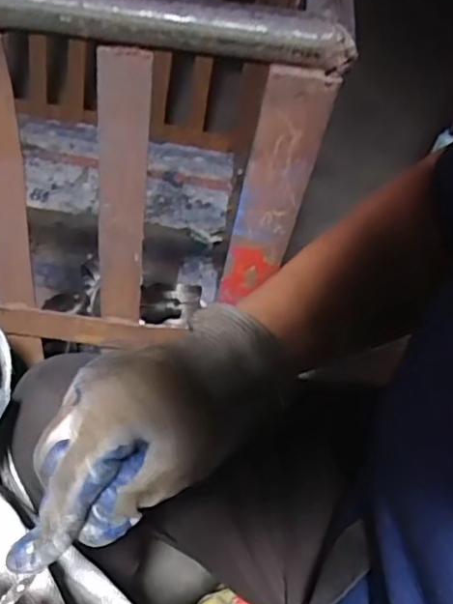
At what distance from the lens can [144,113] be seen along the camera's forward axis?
1.609 feet

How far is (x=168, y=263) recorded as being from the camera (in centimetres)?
128.1

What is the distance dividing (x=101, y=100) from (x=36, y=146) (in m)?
1.038

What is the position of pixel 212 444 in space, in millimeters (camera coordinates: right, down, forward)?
(-8, 67, 283)

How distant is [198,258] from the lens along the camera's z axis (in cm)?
130.0

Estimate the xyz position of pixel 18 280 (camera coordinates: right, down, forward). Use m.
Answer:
(-0.211, -0.020, 0.615)

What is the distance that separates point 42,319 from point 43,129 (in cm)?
101.0

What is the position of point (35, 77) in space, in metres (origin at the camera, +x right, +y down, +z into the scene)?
(-0.455, -0.504, 1.517)

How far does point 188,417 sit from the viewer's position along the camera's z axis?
27.5 centimetres

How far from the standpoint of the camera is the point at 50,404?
49.4 cm

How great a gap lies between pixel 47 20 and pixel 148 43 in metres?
0.068

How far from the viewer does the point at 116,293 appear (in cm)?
60.1

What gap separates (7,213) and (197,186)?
91.1 centimetres

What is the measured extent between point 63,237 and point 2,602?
1.068 m

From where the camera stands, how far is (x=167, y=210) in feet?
4.548

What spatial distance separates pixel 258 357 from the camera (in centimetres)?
29.6

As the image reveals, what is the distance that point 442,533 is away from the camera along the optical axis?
22.8cm

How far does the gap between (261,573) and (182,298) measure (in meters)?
0.605
